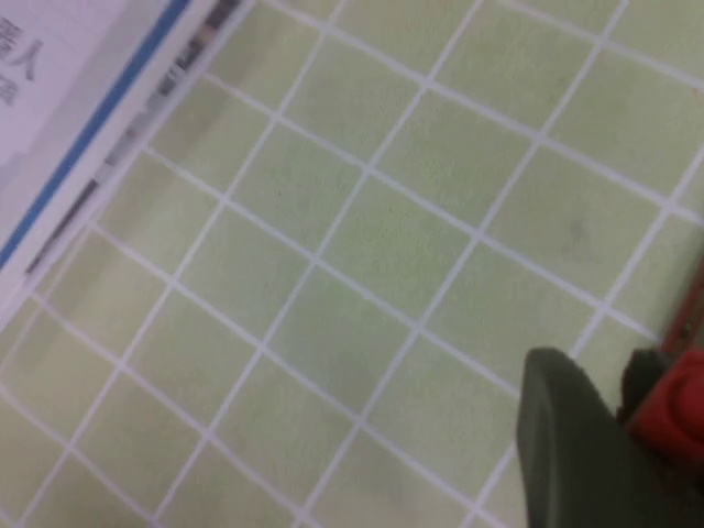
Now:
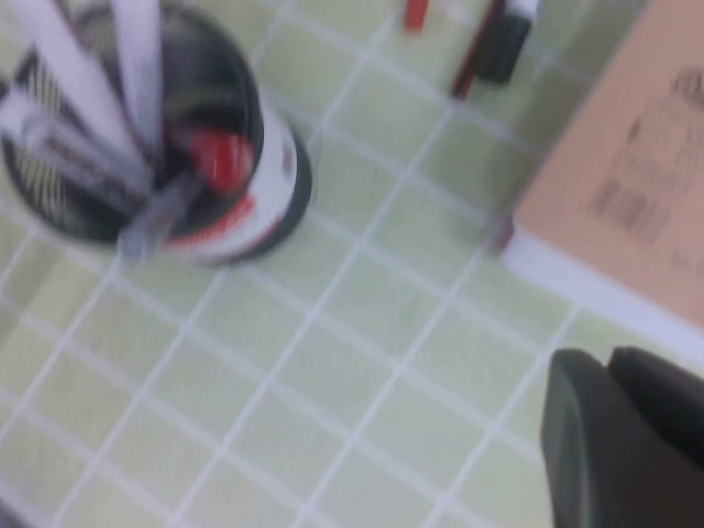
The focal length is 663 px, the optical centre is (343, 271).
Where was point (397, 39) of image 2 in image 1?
out of view
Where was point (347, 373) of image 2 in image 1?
out of view
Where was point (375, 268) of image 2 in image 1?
out of view
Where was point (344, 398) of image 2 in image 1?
out of view
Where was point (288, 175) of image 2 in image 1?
out of view
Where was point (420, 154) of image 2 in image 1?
out of view
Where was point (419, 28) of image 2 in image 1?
out of view
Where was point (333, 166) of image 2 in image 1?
out of view
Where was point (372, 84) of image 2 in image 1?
out of view
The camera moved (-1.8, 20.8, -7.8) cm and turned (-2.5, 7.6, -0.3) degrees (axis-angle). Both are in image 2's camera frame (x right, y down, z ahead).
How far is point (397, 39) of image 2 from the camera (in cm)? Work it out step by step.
Same point in image 1: out of view, so can't triangulate
Estimated depth ≈ 31.2 cm
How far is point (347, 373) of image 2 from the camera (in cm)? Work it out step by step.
Same point in image 1: out of view, so can't triangulate
Estimated depth ≈ 30.1 cm
